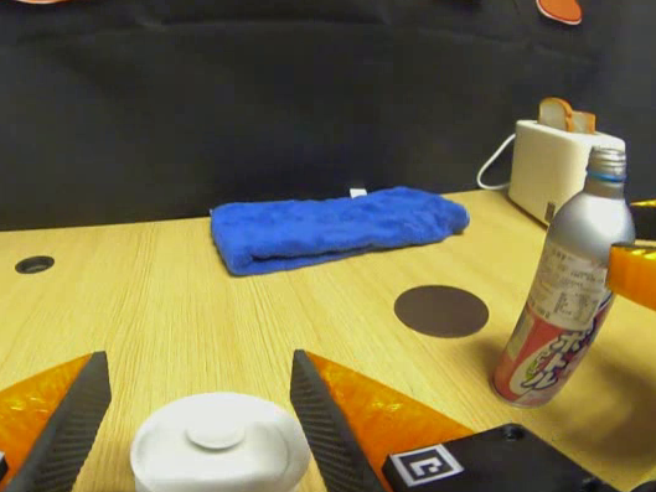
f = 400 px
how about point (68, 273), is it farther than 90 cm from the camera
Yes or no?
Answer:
no
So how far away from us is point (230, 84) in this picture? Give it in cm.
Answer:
Roughly 50.2 cm from the viewpoint.
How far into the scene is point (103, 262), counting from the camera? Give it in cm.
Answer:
It's about 46.5 cm away.
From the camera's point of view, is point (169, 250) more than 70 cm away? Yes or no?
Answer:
no
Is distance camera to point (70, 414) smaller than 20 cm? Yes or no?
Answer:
yes
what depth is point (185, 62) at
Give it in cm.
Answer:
It's about 46.2 cm away.
